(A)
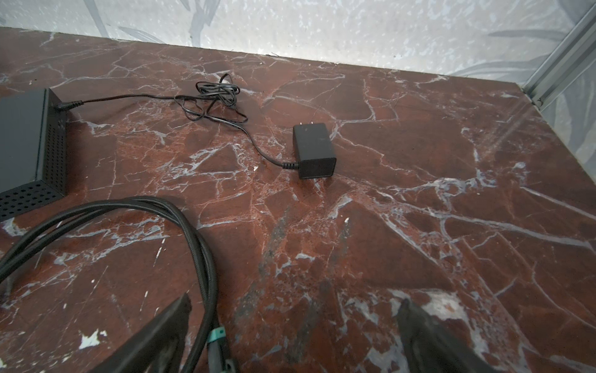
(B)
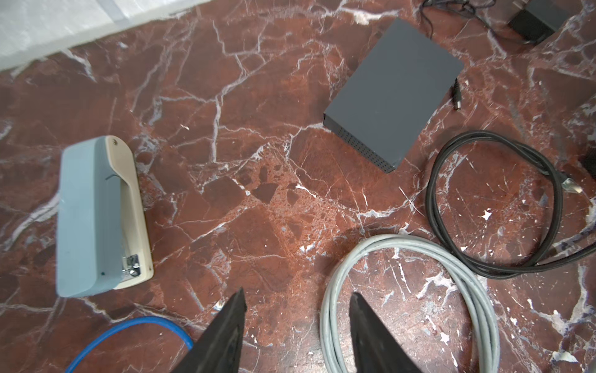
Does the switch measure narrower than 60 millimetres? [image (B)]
No
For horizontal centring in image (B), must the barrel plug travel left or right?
Left
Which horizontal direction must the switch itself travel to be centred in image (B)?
Left
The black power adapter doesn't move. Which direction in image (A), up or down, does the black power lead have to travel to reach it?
Down
